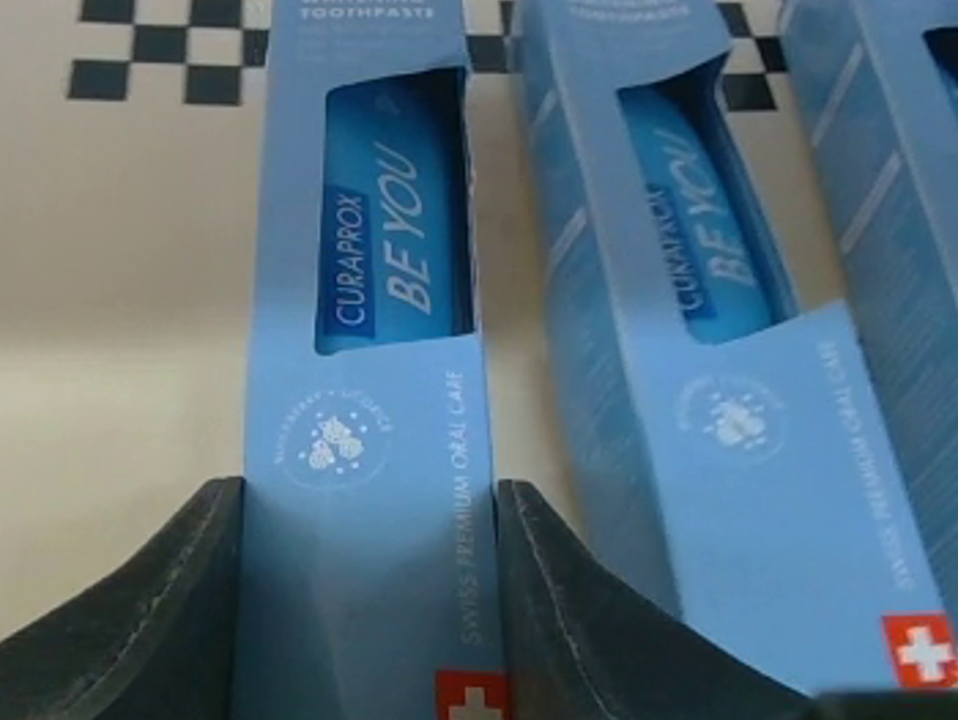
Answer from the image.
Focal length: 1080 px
[request] Which half of the photo would you search to find the part of the blue carton seen at 734,469, right or left? Format: JSON
[reply] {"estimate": "right"}
[request] Suppose two copies of the blue carton seen at 734,469 slid sideways at the same speed in opposite directions. Which way, left or right, is the one that exits the photo last going? Format: JSON
[reply] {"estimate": "left"}
